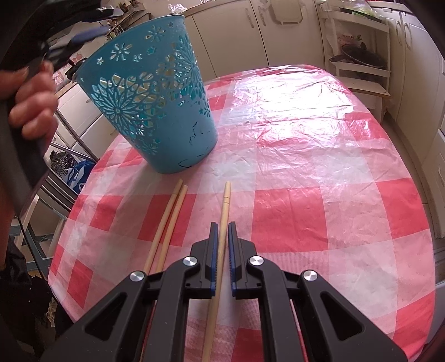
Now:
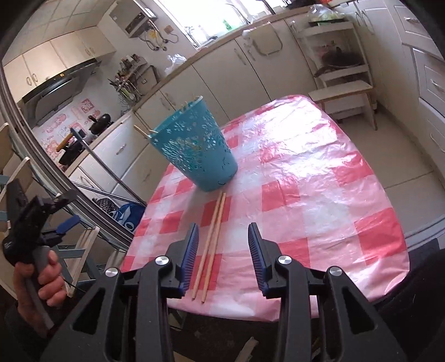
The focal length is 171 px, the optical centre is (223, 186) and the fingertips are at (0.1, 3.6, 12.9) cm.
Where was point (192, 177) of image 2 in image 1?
[138, 147]
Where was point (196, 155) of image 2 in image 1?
[145, 111]
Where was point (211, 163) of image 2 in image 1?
[172, 129]
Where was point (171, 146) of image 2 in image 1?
[102, 89]
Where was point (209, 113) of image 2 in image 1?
[186, 40]
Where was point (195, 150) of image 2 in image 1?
[144, 100]
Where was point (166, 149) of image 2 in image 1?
[95, 96]
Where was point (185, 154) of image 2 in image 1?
[126, 107]
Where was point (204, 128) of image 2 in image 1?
[170, 63]
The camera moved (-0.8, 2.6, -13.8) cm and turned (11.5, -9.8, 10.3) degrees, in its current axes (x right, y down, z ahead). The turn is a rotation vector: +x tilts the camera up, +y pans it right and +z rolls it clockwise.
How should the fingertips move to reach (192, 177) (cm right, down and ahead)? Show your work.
Match in image 1: (138, 147)
Lens distortion: too large to triangulate
Depth by eye ~ 32.7 cm
Right of the camera = (x - centre x) * depth / focal length = (192 - 223) * 32.7 / 171 = -5.9 cm
Down from the camera = (y - centre y) * depth / focal length = (177 - 186) * 32.7 / 171 = -1.7 cm
Offset = (right, down, depth) - fingertips = (-5.9, -1.7, 32.7) - (0.1, 3.6, 12.9) = (-6.0, -5.3, 19.8) cm
If I closed now, would that point be between the fingertips? no
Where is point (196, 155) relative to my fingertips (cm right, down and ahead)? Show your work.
Match in image 1: (145, 111)
Lens distortion: too large to triangulate
Depth by eye ~ 28.7 cm
Right of the camera ~ -4.7 cm
Down from the camera ~ -5.2 cm
Offset = (right, down, depth) - fingertips = (-4.7, -5.2, 28.7) - (0.1, 3.6, 12.9) = (-4.8, -8.8, 15.8) cm
If I closed now, would that point be between the fingertips? no
